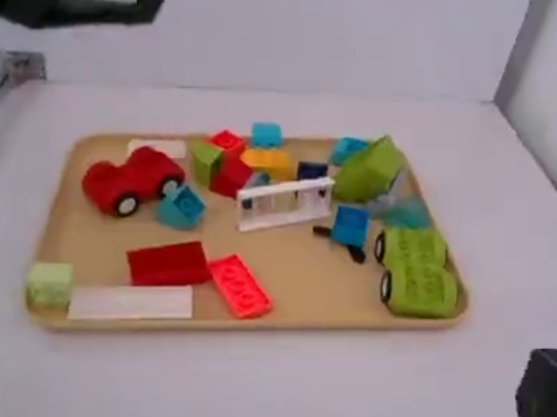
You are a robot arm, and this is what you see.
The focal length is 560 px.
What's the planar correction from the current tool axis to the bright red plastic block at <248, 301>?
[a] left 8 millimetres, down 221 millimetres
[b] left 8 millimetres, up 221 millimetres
a

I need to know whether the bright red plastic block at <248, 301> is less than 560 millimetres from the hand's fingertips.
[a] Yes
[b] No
a

